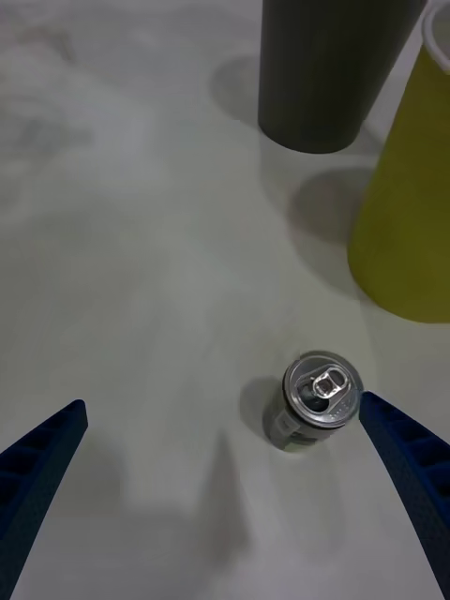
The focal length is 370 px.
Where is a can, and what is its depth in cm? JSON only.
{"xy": [316, 395], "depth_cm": 23.8}
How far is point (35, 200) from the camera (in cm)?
43.4
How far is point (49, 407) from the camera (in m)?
0.31
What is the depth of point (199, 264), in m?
0.41
